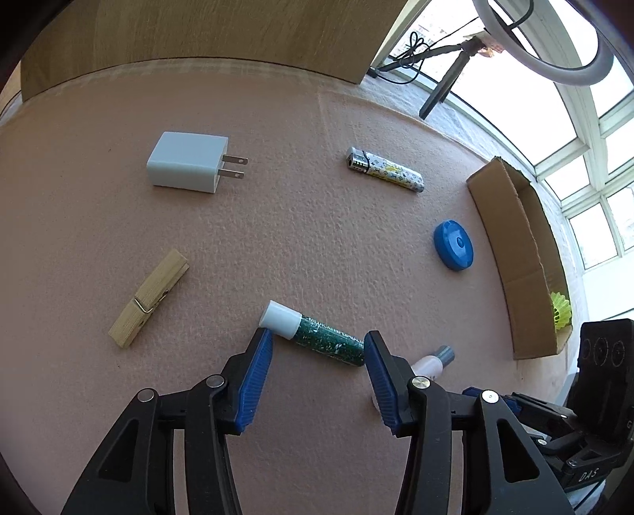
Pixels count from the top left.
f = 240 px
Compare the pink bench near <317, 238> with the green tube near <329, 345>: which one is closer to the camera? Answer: green tube
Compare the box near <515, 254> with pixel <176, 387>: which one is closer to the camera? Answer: pixel <176, 387>
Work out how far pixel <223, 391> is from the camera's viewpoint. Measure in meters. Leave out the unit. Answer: 0.072
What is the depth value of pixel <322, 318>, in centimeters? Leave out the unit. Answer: 14.4
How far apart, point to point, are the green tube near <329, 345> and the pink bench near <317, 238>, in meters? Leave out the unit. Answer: 0.070
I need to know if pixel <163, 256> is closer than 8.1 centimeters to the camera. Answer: Nope.
